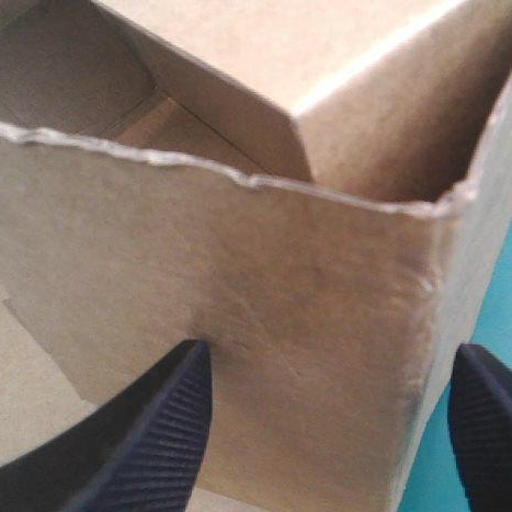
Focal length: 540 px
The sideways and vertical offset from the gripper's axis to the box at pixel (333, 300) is 0 cm right and 3 cm up.
